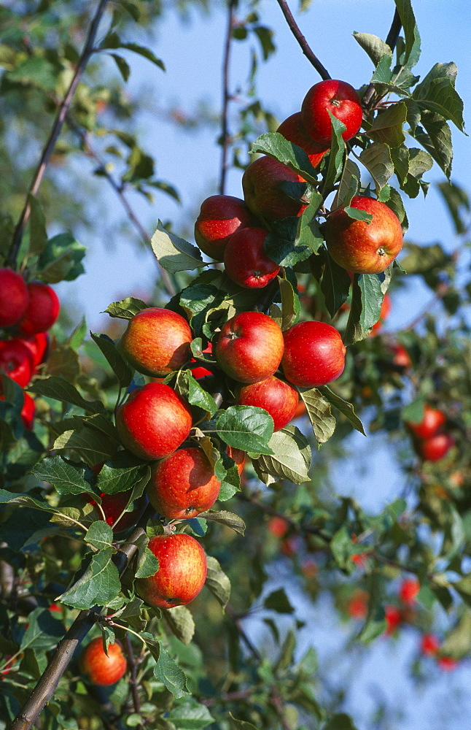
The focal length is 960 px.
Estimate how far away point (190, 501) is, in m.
0.879
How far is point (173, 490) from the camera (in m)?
0.873
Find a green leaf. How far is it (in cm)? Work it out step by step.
Location: (286, 154)
Opposite edges: (259, 136), (316, 174)
Apparent size = √((316 − 259)² + (174 − 136)²) = 69 px
Real size ≈ 6.3 cm
Depth = focal length × real size / apparent size = 960 × 6.3 / 69 = 87.7 cm
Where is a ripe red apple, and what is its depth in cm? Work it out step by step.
Location: (364, 237)
Opposite edges: (325, 240), (402, 233)
Apparent size = √((402 − 325)² + (240 − 233)²) = 77 px
Real size ≈ 7.2 cm
Depth = focal length × real size / apparent size = 960 × 7.2 / 77 = 89.8 cm
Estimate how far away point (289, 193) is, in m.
0.906
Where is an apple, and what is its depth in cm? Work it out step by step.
Location: (174, 571)
Opposite edges: (158, 606), (190, 535)
Apparent size = √((190 − 158)² + (606 − 535)²) = 78 px
Real size ≈ 7.2 cm
Depth = focal length × real size / apparent size = 960 × 7.2 / 78 = 88.6 cm
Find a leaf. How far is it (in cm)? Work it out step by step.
Location: (63, 393)
Opposite edges: (34, 381), (103, 409)
Apparent size = √((103 − 34)² + (409 − 381)²) = 74 px
Real size ≈ 7.6 cm
Depth = focal length × real size / apparent size = 960 × 7.6 / 74 = 98.6 cm
